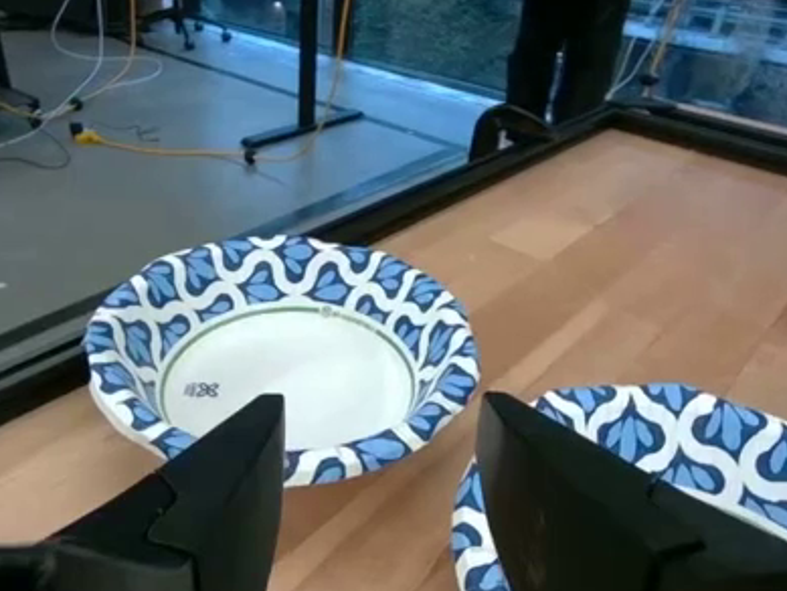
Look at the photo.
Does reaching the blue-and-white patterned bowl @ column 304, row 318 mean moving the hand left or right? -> My answer: left.
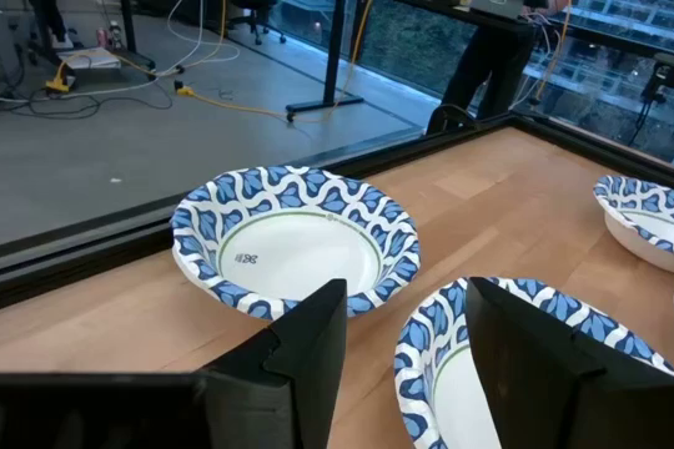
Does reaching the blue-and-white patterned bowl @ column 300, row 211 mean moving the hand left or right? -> My answer: left.
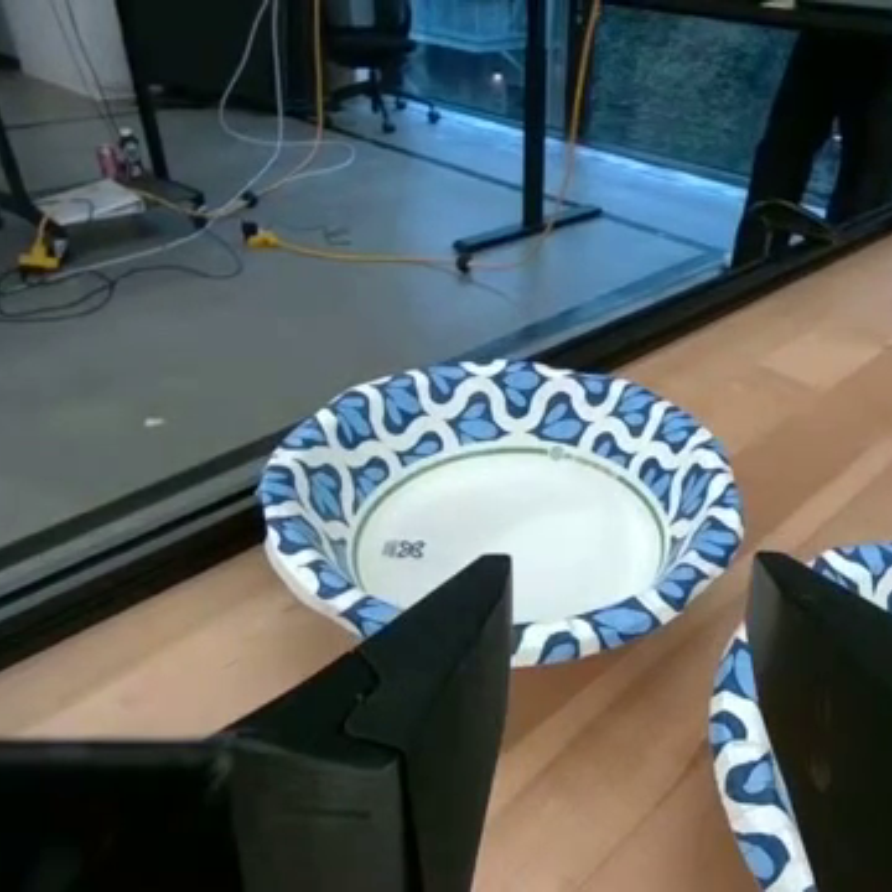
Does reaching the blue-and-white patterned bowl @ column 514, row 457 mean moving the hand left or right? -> My answer: left.
